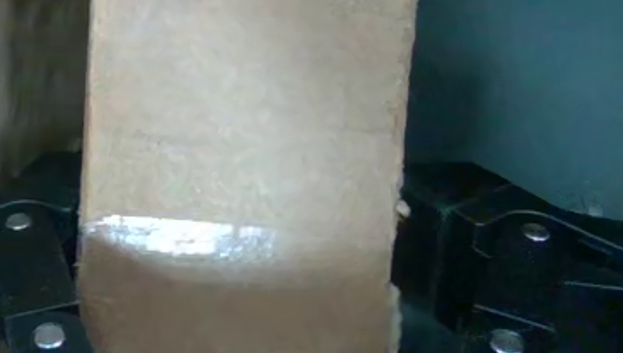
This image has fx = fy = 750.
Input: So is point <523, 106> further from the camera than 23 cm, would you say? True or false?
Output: true
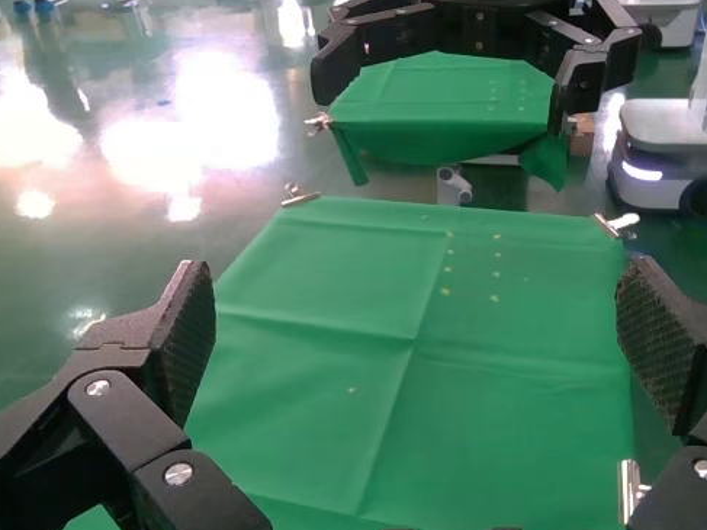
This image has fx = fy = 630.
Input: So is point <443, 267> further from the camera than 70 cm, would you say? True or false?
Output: true
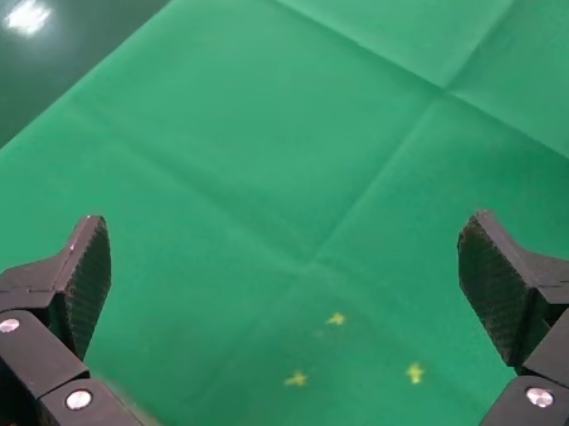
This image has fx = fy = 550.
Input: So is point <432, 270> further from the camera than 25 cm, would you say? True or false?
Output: true
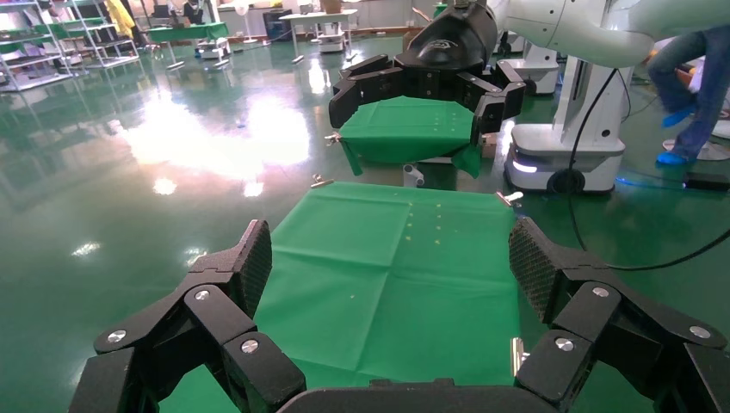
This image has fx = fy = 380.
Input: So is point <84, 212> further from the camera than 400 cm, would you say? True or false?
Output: false
